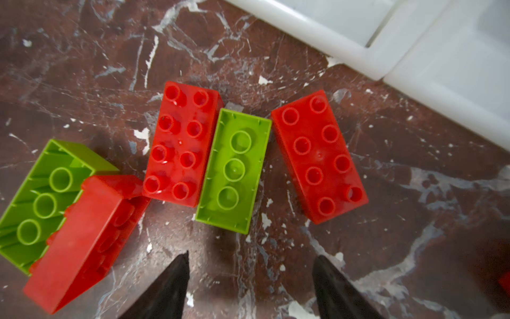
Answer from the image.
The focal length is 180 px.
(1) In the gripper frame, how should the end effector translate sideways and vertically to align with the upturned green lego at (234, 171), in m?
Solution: Left by 0.007m, up by 0.034m.
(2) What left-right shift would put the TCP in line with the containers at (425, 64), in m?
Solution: Right by 0.080m.
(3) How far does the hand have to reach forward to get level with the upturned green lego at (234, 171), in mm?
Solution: 32mm.
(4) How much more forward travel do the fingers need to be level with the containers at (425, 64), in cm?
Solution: 2.7cm.
